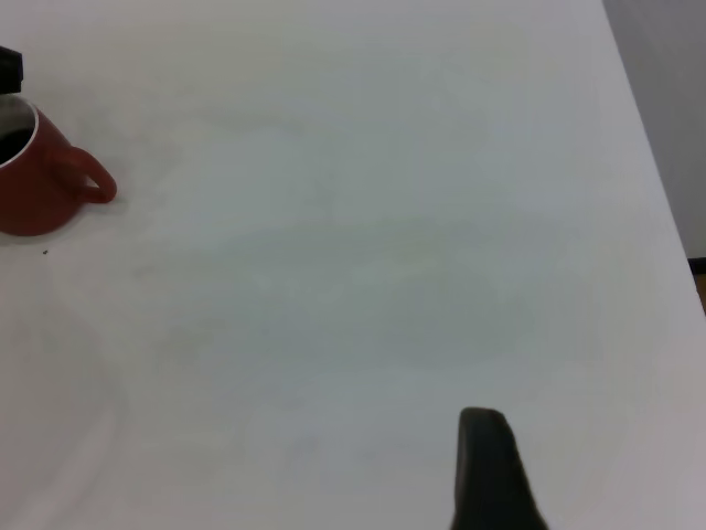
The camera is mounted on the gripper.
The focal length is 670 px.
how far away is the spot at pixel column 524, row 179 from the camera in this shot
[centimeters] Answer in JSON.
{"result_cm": 58}
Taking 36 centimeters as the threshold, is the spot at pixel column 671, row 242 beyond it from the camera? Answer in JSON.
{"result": true}
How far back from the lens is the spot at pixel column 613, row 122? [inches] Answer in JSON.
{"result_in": 24}
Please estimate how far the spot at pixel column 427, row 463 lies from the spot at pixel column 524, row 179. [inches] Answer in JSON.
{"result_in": 10}
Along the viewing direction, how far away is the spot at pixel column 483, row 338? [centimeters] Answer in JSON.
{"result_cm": 51}
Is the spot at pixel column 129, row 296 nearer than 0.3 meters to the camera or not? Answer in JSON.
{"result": false}
